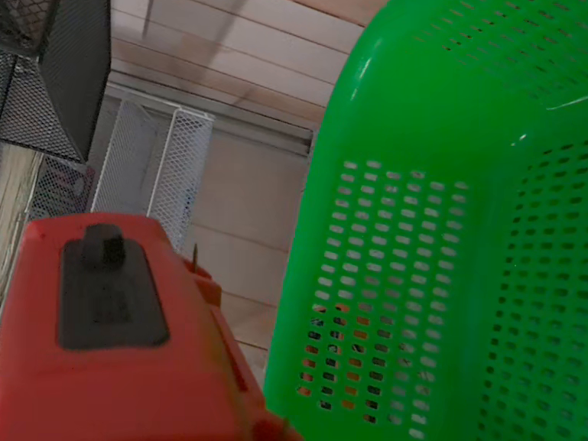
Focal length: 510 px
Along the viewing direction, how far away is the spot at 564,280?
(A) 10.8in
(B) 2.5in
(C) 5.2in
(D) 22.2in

A

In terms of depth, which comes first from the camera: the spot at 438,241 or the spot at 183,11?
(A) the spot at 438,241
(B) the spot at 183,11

A

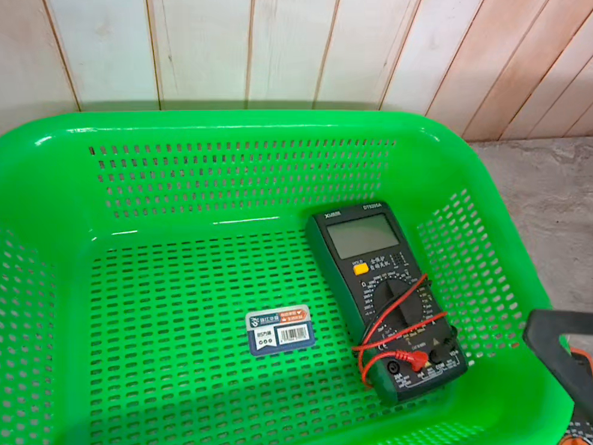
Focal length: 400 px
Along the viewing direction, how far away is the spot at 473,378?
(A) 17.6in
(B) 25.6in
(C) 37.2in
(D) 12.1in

D

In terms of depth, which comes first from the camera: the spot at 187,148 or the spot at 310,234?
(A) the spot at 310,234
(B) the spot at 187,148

B

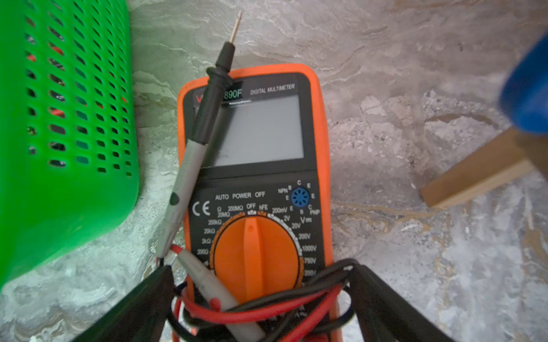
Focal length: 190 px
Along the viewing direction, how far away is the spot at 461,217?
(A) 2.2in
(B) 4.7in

B

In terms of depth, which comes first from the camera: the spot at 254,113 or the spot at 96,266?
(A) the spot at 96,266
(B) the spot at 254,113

B

